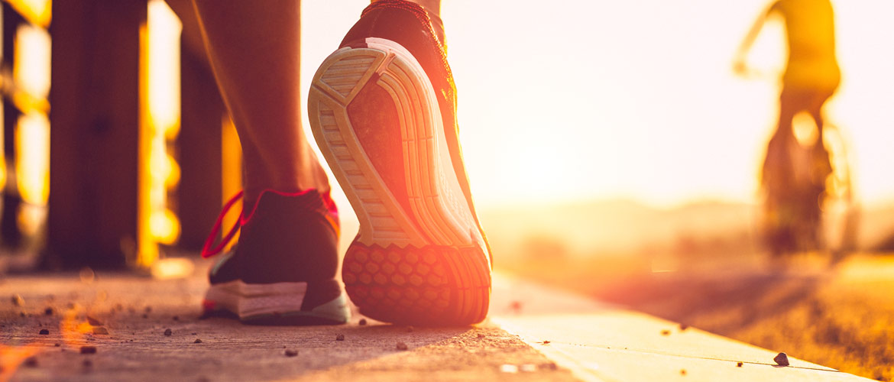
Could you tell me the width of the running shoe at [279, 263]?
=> It measures about 11.0 cm.
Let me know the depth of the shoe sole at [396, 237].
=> It's about 60.2 cm away.
